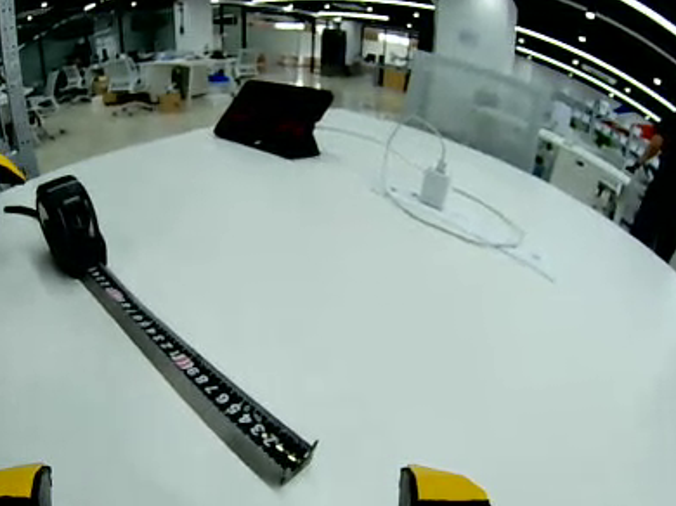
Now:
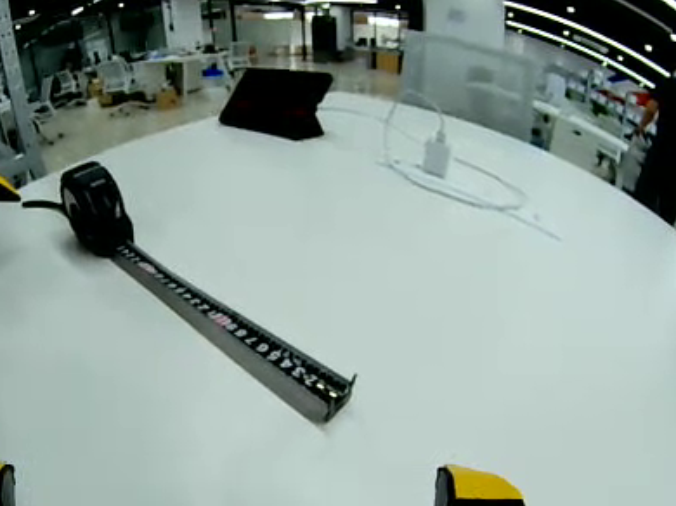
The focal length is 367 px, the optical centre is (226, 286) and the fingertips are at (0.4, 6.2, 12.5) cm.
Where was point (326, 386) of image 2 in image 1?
[285, 448]
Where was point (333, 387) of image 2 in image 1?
[293, 450]
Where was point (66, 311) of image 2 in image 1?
[35, 332]
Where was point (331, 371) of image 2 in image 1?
[293, 433]
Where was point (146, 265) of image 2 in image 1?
[114, 292]
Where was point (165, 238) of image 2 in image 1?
[136, 259]
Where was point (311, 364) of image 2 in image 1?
[271, 422]
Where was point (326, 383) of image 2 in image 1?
[286, 445]
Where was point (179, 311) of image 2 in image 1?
[142, 346]
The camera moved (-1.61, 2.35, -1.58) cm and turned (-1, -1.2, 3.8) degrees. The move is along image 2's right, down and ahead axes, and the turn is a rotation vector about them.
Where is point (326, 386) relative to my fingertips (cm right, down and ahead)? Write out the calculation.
Match in image 1: (285, 448)
Lens distortion: too large to triangulate
Depth ≈ 19.6 cm
Right of the camera ≈ 5.6 cm
Down from the camera ≈ 5.6 cm
From the fingertips = (right, down, depth) - fingertips = (5.6, 5.6, 19.6) - (0.4, 6.2, 12.5) = (5.2, -0.6, 7.1) cm
Is that point where the fingertips would close? no
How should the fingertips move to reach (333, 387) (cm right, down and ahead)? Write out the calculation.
Match in image 1: (293, 450)
Lens distortion: too large to triangulate
Depth ≈ 19.4 cm
Right of the camera ≈ 6.0 cm
Down from the camera ≈ 5.6 cm
From the fingertips = (right, down, depth) - fingertips = (6.0, 5.6, 19.4) - (0.4, 6.2, 12.5) = (5.6, -0.6, 6.9) cm
Is that point where the fingertips would close? no
